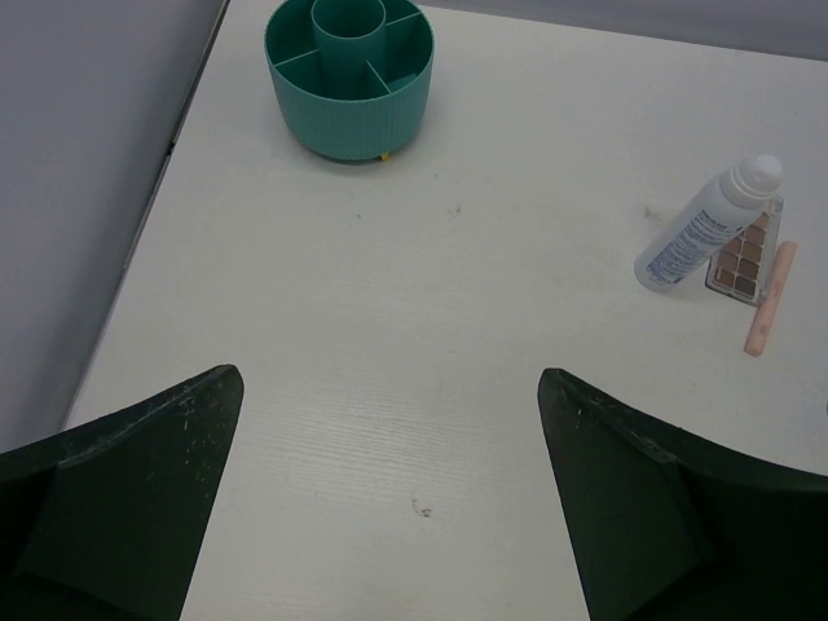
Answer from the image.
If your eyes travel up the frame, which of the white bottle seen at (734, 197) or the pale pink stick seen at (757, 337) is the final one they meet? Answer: The white bottle
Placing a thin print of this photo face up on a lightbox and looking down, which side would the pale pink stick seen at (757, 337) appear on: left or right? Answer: Right
